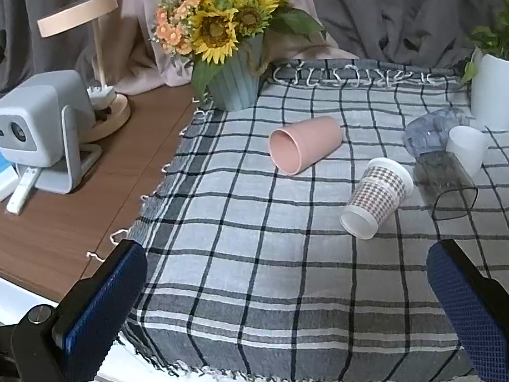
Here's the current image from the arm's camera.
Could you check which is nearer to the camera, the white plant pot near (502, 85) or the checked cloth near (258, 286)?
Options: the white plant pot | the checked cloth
the checked cloth
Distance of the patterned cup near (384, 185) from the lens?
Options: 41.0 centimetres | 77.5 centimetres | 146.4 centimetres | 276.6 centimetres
41.0 centimetres
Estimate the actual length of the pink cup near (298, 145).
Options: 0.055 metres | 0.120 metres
0.120 metres
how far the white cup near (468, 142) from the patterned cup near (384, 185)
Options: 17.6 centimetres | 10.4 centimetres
17.6 centimetres
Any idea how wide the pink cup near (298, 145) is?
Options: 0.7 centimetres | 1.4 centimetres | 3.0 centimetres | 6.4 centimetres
6.4 centimetres
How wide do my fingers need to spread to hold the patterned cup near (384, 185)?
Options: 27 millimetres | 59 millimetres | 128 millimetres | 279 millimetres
59 millimetres
